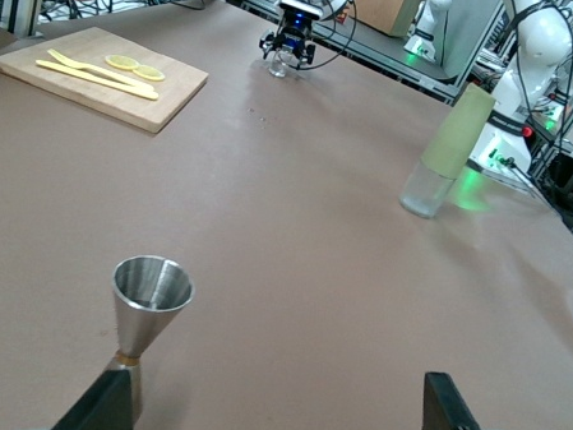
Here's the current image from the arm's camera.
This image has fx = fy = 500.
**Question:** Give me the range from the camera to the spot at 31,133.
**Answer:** 603 millimetres

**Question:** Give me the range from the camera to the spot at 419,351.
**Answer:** 537 millimetres

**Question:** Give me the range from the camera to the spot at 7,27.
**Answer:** 802 millimetres

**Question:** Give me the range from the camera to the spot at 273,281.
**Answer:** 544 millimetres

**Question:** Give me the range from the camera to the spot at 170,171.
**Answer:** 654 millimetres

